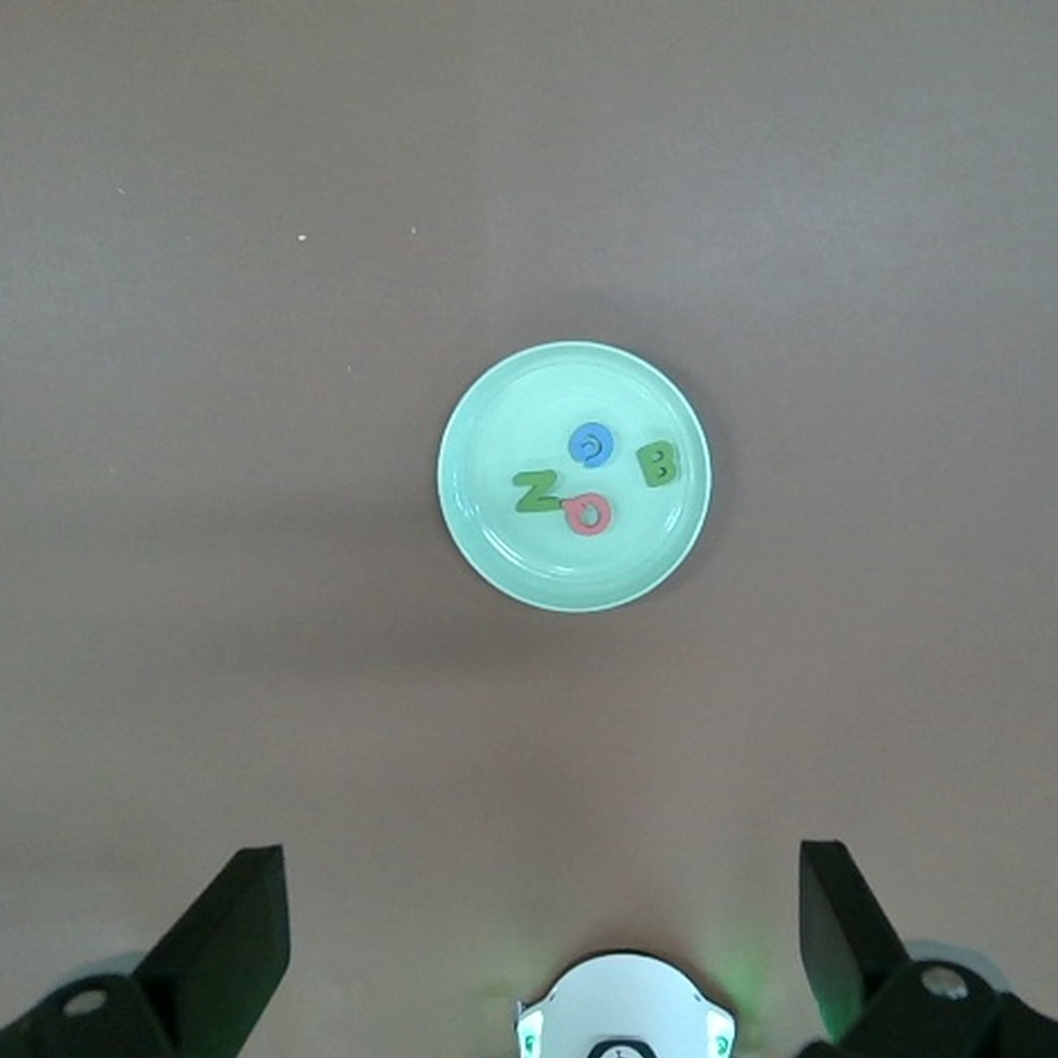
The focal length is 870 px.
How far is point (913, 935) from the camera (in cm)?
73.2
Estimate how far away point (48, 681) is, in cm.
71.0
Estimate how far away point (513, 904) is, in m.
0.739
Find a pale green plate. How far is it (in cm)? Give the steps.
Pixel: (573, 472)
Opposite edges: (445, 520), (701, 434)
Size in pixels = √((701 − 445)² + (520 − 434)²) = 270 px
True size ≈ 19.8 cm
Distance from the camera = focal length × true size ÷ size in pixels = 870 × 19.8 ÷ 270 = 63.8 cm
